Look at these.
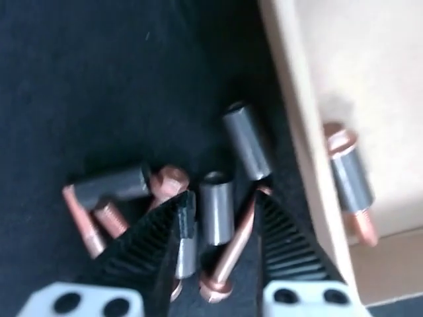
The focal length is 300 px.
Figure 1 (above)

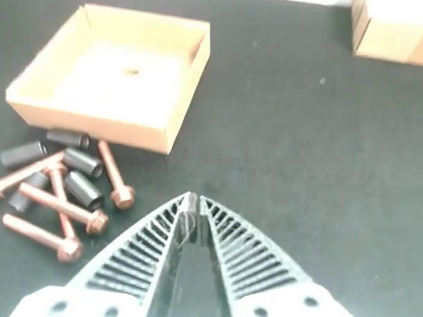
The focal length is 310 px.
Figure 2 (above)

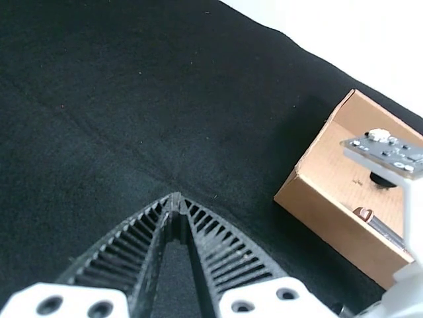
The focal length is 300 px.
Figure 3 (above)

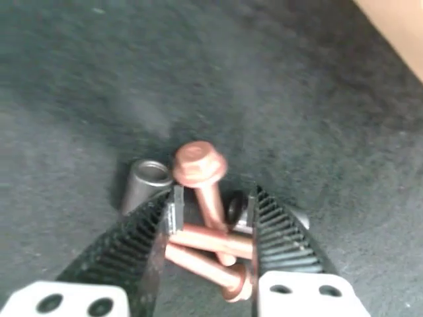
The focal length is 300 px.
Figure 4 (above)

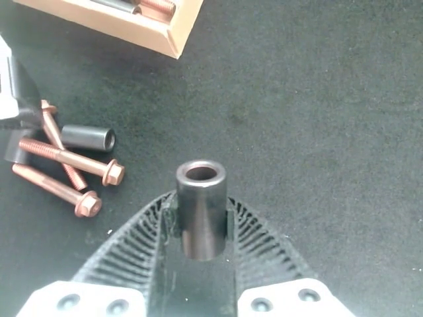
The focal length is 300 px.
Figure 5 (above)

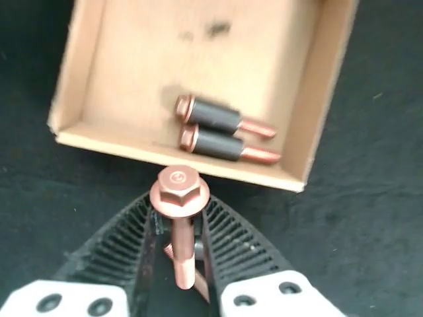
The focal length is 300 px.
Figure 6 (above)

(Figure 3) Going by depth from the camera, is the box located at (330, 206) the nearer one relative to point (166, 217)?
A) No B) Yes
A
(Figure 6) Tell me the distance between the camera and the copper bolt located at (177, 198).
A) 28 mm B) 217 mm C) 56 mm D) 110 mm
D
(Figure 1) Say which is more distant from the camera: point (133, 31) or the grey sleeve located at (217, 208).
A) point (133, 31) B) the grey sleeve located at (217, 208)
B
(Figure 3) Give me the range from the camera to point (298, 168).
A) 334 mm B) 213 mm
B
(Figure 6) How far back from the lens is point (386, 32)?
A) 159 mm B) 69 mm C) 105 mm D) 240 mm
D
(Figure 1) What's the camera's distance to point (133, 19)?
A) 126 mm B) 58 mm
A
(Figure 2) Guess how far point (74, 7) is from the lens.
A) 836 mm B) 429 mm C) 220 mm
B
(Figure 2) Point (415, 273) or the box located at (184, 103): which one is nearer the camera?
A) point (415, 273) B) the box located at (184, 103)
A
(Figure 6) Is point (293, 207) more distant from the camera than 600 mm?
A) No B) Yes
A
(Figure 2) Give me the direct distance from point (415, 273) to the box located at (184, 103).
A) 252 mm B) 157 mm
A
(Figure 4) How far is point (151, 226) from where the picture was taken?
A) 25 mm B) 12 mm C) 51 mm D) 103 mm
D
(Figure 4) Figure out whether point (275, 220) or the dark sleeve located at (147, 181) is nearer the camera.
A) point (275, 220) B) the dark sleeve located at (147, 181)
A
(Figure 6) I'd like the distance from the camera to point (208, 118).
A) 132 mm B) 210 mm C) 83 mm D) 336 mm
B
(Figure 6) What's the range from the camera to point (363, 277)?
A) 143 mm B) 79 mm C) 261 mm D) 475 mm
C
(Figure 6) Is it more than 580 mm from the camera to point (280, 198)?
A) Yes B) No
B
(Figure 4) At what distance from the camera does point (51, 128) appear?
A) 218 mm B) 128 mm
B
